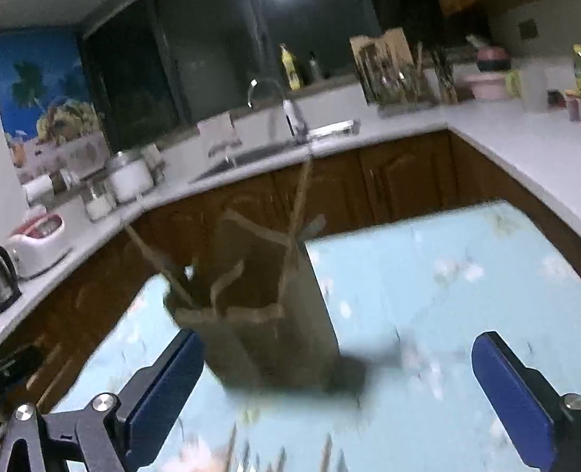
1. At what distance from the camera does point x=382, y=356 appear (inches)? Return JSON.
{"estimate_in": 12.9}
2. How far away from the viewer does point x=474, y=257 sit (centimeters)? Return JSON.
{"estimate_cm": 41.1}
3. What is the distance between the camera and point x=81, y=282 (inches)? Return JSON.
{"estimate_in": 43.9}
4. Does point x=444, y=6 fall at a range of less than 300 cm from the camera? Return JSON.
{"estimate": true}
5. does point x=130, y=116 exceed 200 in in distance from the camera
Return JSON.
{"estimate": false}
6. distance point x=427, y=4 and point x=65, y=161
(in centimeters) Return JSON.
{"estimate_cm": 240.2}
